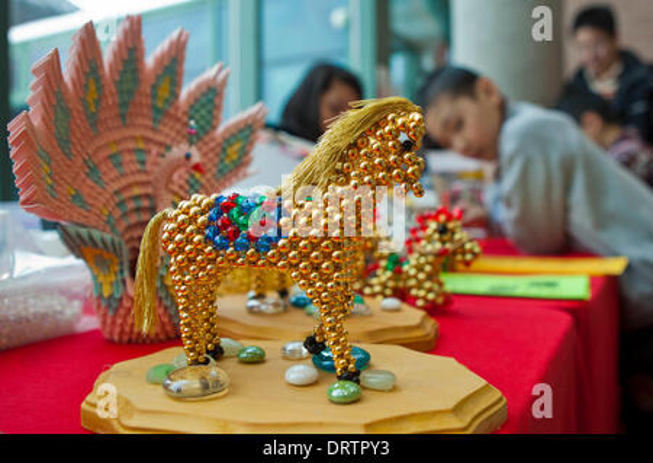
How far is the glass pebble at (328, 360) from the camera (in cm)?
47.4
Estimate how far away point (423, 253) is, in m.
0.793
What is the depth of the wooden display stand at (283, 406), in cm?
37.8
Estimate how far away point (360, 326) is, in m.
0.617
